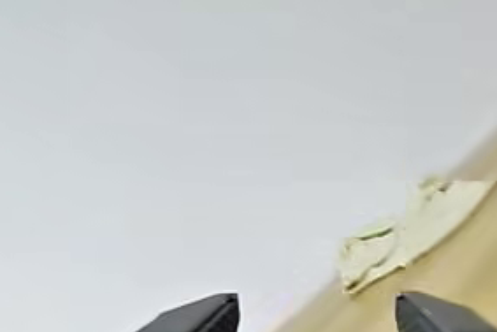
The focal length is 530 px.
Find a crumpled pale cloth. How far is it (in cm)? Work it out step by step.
Position in the image: (415, 232)
Edge pixels: (340, 281), (473, 181)
Size in pixels = √((473 − 340)² + (281 − 181)²) = 166 px
Physical size ≈ 22.2 cm
Distance = focal length × physical size ÷ size in pixels = 530 × 22.2 ÷ 166 = 70.9 cm
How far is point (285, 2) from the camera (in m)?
0.724
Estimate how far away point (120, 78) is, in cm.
64.2
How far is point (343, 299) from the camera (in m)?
0.662
